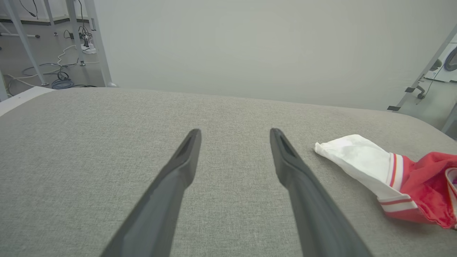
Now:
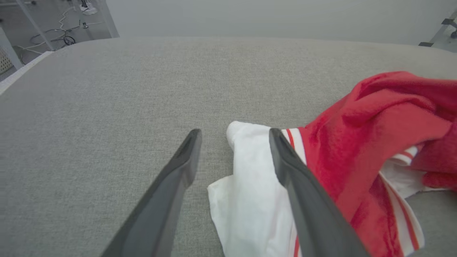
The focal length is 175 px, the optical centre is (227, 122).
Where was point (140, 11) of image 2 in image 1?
[135, 62]
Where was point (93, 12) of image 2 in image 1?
[93, 52]
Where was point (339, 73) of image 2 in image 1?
[309, 139]
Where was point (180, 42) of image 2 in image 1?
[166, 98]
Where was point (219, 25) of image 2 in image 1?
[207, 80]
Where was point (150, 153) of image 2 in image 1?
[111, 222]
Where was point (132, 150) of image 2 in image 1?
[93, 217]
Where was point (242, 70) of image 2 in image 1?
[219, 131]
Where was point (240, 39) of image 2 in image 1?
[222, 99]
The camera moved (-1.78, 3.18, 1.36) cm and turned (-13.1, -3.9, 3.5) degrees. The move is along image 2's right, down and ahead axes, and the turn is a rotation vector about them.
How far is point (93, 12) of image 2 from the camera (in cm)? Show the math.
Match in image 1: (93, 52)
Lens distortion: too large to triangulate
Depth ≈ 138.2 cm
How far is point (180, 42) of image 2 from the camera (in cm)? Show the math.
Match in image 1: (166, 98)
Lens distortion: small
Corrected for the turn = (166, 98) rotated by (13.1, 3.9, -3.5) degrees = (173, 60)
Disparity in y = 60 - 42 = 18 px
Pixels from centre = 60 - 122 = -62 px
Depth = (focal length · move down - pixels from centre · move ahead) / disparity = (175 · 3.18 - (-62) · 1.36) / 18 = (556.5 - (-84.32)) / 18 = 640.82 / 18 = 35.6 cm
